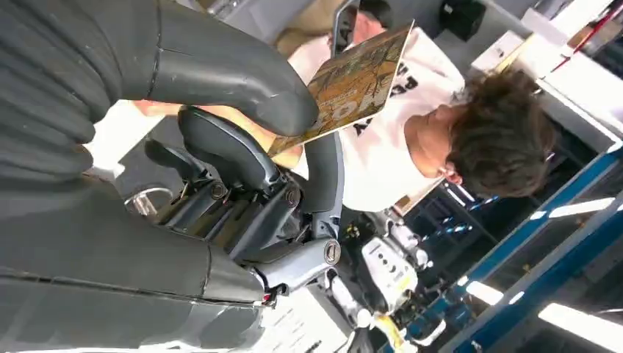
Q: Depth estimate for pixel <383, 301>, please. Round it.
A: 71 in.
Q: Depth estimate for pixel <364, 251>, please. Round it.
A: 76 in.
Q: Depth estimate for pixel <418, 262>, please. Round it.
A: 81 in.
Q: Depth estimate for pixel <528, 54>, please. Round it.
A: 90 in.
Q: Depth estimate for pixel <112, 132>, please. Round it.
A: 20 in.
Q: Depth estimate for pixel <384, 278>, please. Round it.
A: 73 in.
